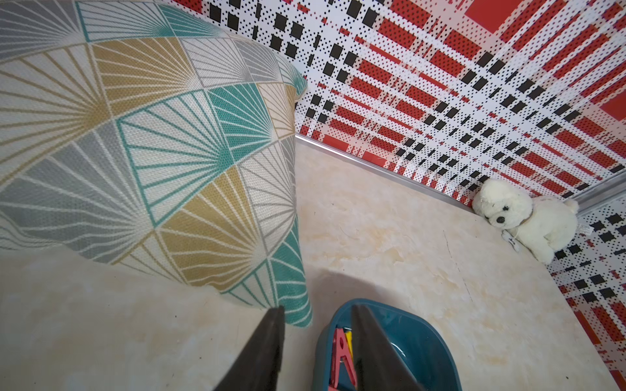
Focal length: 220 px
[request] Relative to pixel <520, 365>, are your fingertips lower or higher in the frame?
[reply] higher
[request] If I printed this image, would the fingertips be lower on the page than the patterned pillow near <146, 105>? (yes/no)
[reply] yes
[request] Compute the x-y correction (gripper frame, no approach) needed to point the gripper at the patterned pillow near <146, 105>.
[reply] 126 mm to the left / 69 mm up
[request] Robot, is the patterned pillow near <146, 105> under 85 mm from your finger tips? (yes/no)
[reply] no
